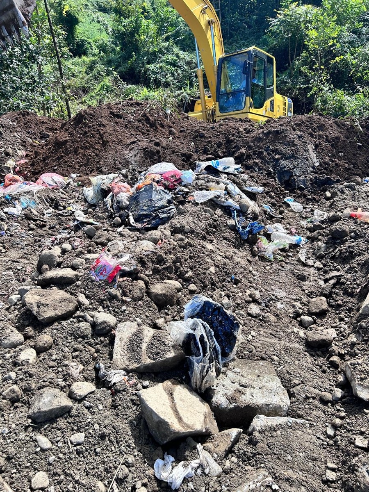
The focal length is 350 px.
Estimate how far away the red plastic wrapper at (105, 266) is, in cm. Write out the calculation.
Endpoints: (96, 258), (117, 277)
Physical size ≈ 23.2 cm
Apparent size = √((117 − 96)² + (277 − 258)²) = 28 px
Depth = focal length × physical size / apparent size = 350 × 23.2 / 28 = 290.0 cm
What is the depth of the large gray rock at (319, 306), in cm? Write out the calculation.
Endpoints: (307, 308), (328, 308)
Physical size ≈ 18.4 cm
Apparent size = 328 − 307 = 21 px
Depth = focal length × physical size / apparent size = 350 × 18.4 / 21 = 306.7 cm
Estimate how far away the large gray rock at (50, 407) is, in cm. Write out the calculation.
Endpoints: (30, 406), (72, 406)
Physical size ≈ 24.5 cm
Apparent size = 72 − 30 = 42 px
Depth = focal length × physical size / apparent size = 350 × 24.5 / 42 = 204.2 cm
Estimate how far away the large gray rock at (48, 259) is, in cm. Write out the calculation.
Endpoints: (37, 263), (61, 255)
Physical size ≈ 22.4 cm
Apparent size = √((61 − 37)² + (263 − 255)²) = 25 px
Depth = focal length × physical size / apparent size = 350 × 22.4 / 25 = 313.6 cm
